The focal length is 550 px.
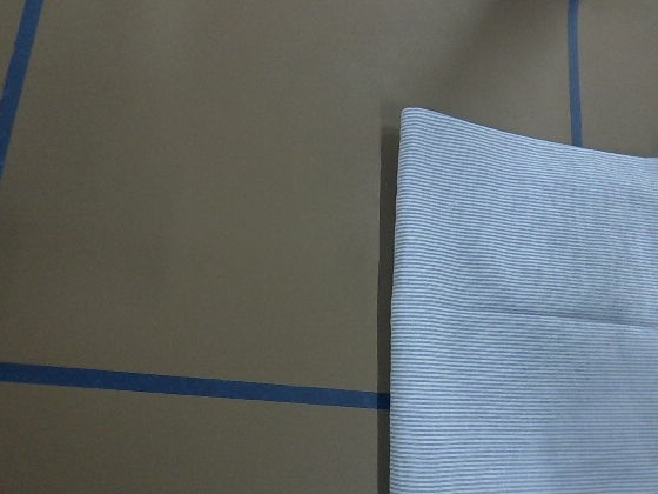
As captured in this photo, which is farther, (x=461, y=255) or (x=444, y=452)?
(x=461, y=255)

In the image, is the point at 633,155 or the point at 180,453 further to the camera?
the point at 633,155

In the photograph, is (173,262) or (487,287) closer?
(173,262)

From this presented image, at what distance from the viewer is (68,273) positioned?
30.7cm

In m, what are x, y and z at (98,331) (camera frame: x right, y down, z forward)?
(-0.129, 0.047, 0.303)

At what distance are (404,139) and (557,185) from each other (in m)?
0.13

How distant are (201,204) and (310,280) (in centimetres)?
8.3

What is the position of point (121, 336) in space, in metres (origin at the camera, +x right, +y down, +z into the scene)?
(-0.117, 0.051, 0.306)

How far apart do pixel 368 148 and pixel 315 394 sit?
169 millimetres

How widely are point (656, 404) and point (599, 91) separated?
24.7 centimetres

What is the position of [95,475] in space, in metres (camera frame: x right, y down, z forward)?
(-0.124, 0.121, 0.287)

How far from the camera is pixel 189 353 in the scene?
0.31 metres

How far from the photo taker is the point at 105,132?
0.33m

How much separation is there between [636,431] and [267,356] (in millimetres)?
262

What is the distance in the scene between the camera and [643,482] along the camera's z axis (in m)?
0.37

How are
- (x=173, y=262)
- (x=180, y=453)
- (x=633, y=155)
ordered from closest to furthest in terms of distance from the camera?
(x=180, y=453) → (x=173, y=262) → (x=633, y=155)

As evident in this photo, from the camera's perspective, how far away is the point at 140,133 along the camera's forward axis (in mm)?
337

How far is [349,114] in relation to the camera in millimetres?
382

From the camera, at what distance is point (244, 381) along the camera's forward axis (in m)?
0.32

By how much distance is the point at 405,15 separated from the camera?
415 millimetres

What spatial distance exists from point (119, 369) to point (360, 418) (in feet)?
0.47

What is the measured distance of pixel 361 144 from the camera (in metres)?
0.38

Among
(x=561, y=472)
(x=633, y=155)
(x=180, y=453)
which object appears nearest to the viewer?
(x=180, y=453)
